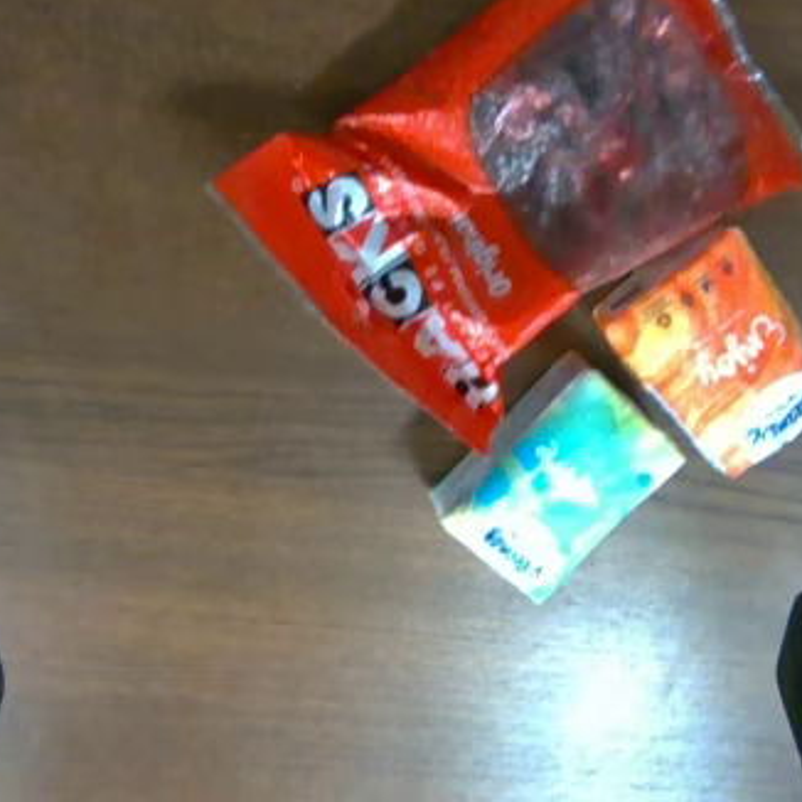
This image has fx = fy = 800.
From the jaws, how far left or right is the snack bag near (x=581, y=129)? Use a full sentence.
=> The off-center distance of the snack bag near (x=581, y=129) from the gripper centerline is 55 mm to the right.
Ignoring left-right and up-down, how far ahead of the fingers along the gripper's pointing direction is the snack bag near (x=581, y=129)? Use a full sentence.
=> Moving straight along its axis, the tool tip reaches the level of the snack bag near (x=581, y=129) after 168 mm.
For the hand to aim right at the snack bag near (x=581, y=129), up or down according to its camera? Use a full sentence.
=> To line up on the snack bag near (x=581, y=129), the camera view shows the gripper should go up.
